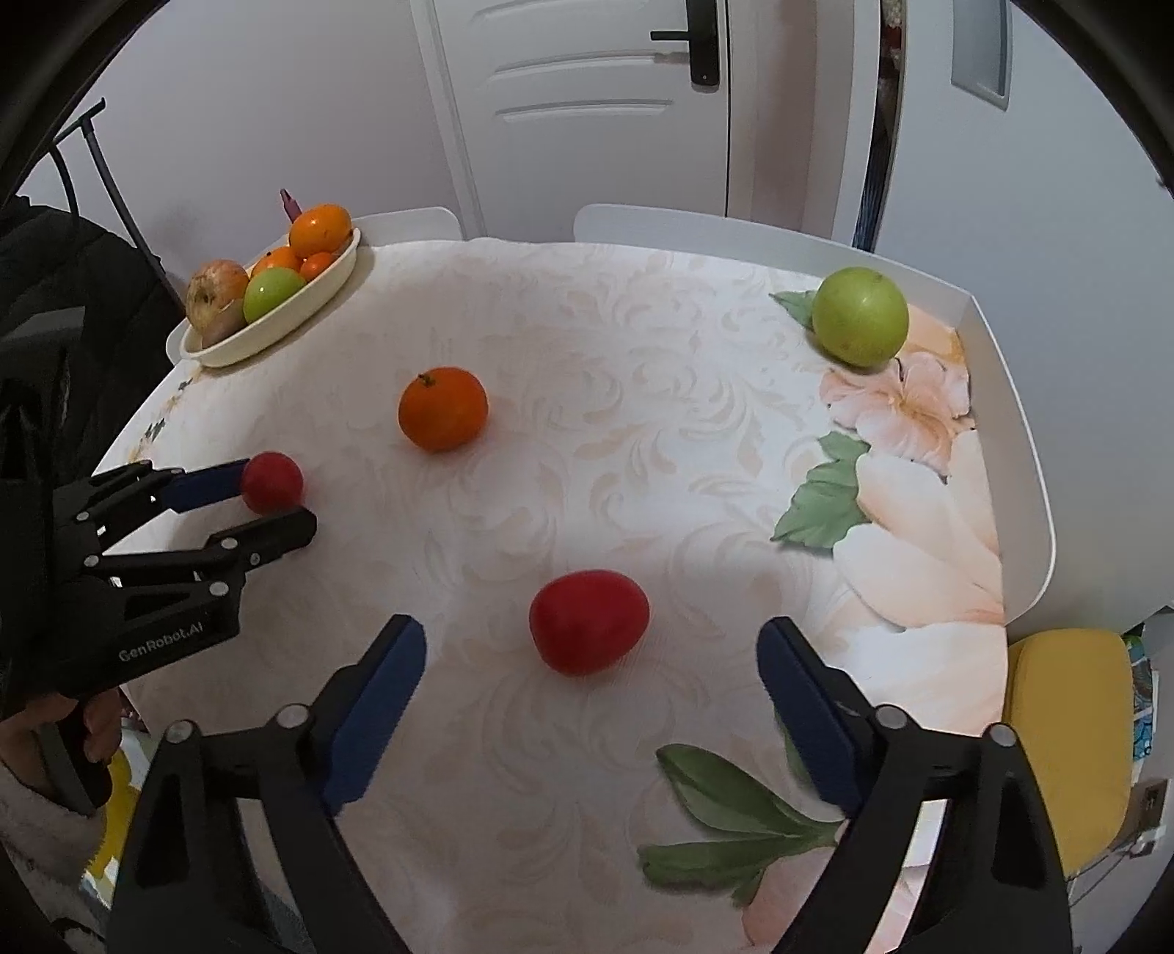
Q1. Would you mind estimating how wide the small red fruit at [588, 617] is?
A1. 0.034 m

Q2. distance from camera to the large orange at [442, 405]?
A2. 0.169 m

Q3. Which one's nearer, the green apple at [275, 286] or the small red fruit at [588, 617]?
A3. the small red fruit

